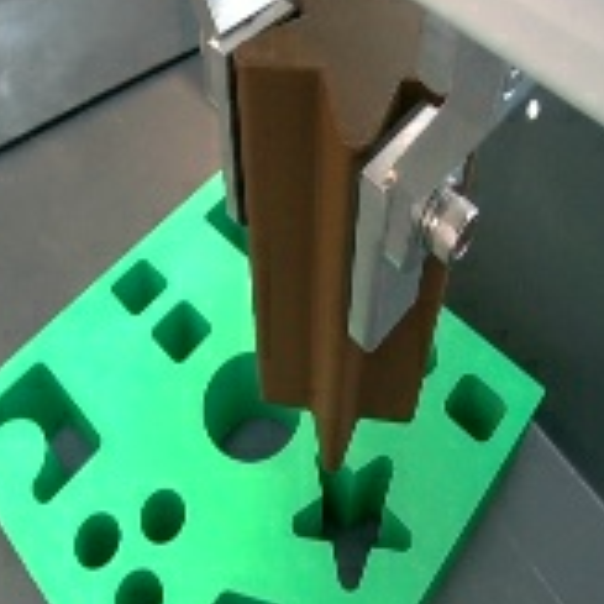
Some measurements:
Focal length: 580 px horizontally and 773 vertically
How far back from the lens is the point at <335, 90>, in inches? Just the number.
4.8
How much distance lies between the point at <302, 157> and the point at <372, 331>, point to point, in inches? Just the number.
1.4
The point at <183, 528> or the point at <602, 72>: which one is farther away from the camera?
point at <183, 528>
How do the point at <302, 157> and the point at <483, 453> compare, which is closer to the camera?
point at <302, 157>
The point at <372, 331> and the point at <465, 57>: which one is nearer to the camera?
point at <465, 57>
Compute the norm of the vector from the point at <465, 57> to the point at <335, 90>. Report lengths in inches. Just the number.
1.2
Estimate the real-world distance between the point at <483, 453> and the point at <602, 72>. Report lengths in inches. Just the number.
9.5
